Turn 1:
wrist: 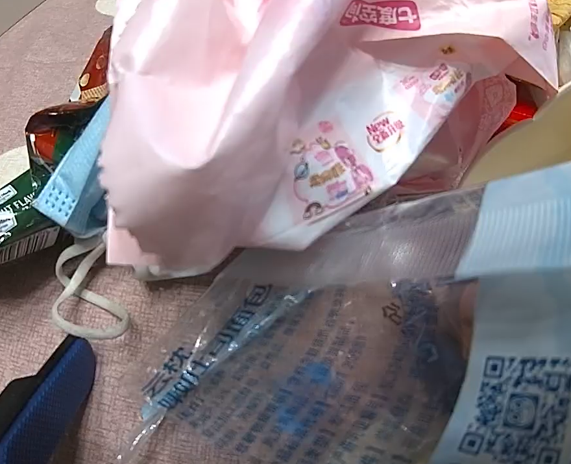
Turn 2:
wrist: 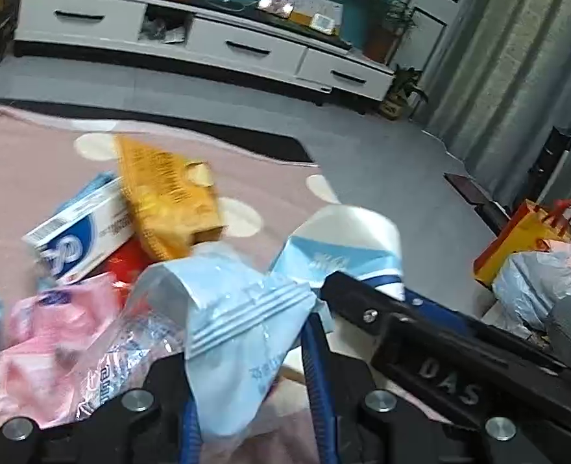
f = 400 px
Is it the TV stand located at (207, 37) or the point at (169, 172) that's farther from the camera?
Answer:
My answer is the TV stand located at (207, 37).
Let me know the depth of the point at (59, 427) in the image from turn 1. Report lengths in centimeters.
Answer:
The point at (59, 427) in the image from turn 1 sits about 7.9 centimetres away.
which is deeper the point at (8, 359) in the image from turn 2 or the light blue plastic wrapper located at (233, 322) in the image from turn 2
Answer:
It's the point at (8, 359) in the image from turn 2.
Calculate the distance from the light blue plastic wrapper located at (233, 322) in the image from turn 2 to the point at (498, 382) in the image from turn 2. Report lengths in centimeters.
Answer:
My estimate is 7.4 centimetres.
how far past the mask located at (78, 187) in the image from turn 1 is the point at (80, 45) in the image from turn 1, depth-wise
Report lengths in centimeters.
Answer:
Roughly 12.0 centimetres farther from the camera.
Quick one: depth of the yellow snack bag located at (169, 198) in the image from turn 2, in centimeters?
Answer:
That's 33.4 centimetres.
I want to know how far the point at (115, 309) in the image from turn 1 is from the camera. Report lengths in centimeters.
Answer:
Estimated at 11.6 centimetres.
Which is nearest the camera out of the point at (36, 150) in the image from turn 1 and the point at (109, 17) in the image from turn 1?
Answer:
The point at (36, 150) in the image from turn 1 is nearer the lens.
